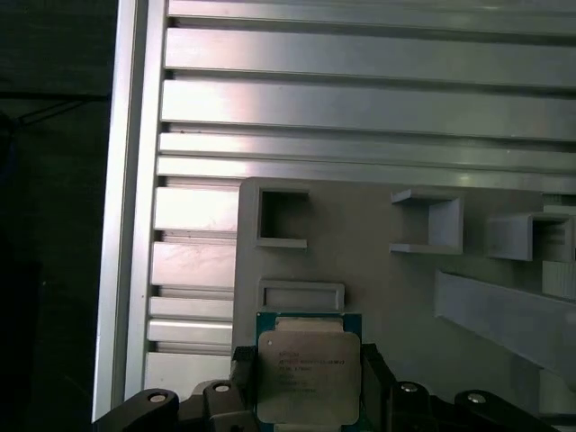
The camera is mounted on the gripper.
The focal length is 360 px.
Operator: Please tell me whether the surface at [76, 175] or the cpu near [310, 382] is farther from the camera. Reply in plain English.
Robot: Between the surface at [76, 175] and the cpu near [310, 382], the greater distance from the camera belongs to the surface at [76, 175].
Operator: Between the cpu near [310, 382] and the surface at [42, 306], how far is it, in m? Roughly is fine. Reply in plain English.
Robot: A string stretched from the surface at [42, 306] to the cpu near [310, 382] would measure 1.23 m.
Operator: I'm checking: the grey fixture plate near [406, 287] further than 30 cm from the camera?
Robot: nope
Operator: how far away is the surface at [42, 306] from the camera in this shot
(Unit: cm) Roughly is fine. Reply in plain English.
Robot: From the lens, the surface at [42, 306] is about 110 cm away.
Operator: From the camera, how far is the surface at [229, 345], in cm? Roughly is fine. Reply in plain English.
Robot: From the viewpoint of this photo, the surface at [229, 345] is 26 cm away.
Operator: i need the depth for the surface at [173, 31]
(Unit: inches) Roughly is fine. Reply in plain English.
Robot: The surface at [173, 31] is at a depth of 10 in.
